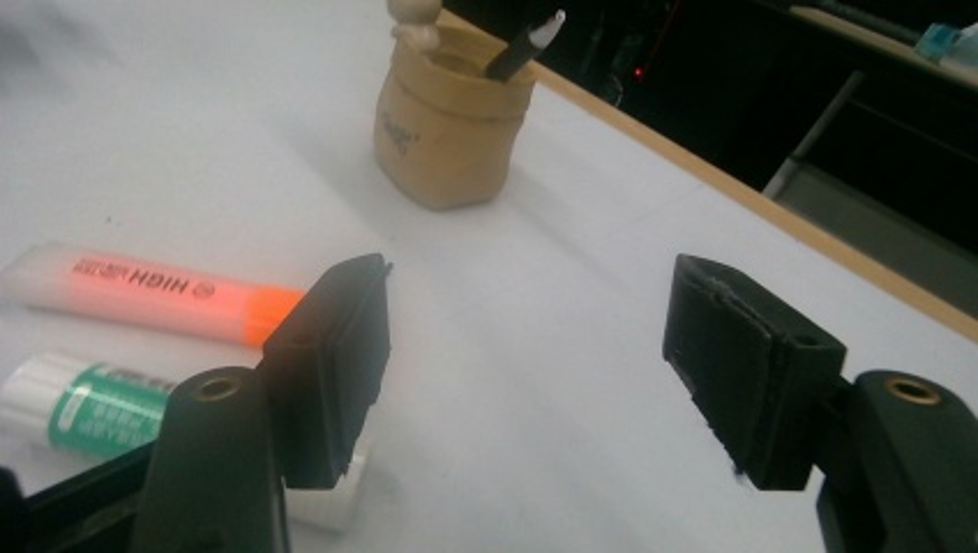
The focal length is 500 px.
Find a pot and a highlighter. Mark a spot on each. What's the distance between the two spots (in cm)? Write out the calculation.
Pot: at (450, 127), depth ≈ 24.7 cm
Highlighter: at (148, 296), depth ≈ 17.5 cm
Difference in the image plane ≈ 12.9 cm
Depth difference = 24.7 − 17.5 = 7.2 cm
Total distance = √(difference in the image plane² + depth difference²) = √(12.9² + 7.2²) = 14.8 cm
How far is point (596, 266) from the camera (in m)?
0.280
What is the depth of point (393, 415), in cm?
18.0
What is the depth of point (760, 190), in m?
1.566
